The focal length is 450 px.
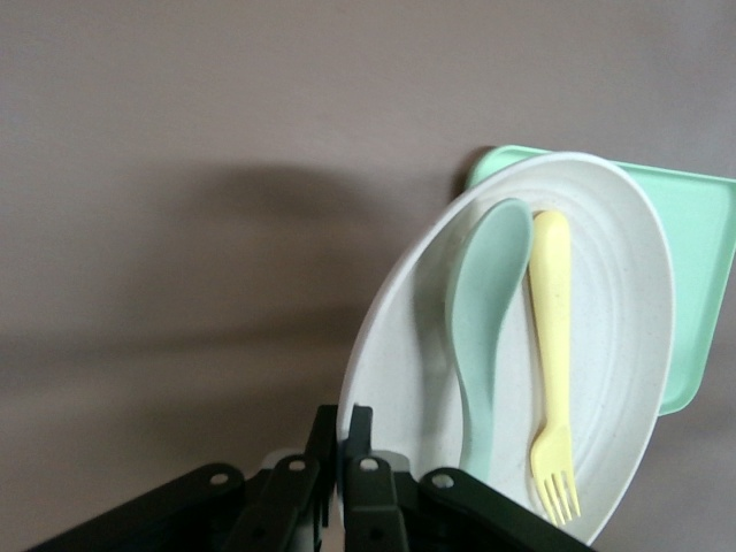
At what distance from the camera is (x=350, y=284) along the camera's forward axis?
11.76 inches

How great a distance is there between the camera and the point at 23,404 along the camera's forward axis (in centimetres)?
22.9

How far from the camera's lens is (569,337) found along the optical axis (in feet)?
0.687

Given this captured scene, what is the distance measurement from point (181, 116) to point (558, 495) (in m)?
0.277

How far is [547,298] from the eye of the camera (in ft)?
0.653

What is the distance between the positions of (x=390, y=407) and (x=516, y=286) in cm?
7.1

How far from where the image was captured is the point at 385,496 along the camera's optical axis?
4.23 inches

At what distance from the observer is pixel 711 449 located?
1.941 feet

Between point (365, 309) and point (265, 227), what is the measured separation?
9.0 cm

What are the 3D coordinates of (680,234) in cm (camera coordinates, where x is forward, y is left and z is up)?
(44.9, -31.4, 4.8)

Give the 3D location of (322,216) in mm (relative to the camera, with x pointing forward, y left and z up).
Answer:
(280, 31, 40)

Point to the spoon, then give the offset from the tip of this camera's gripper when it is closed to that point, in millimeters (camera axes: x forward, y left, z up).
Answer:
(483, 345), offset (12, -55, 37)

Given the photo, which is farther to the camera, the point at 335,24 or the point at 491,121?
the point at 491,121

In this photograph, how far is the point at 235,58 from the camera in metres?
0.237

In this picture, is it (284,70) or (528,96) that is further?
(528,96)

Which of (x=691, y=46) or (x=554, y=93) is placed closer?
(x=554, y=93)

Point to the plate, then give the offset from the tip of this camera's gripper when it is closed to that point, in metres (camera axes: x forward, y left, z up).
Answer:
[506, 345], offset (0.036, -0.071, 0.033)

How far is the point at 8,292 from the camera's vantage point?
0.216m

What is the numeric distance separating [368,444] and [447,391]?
56 mm
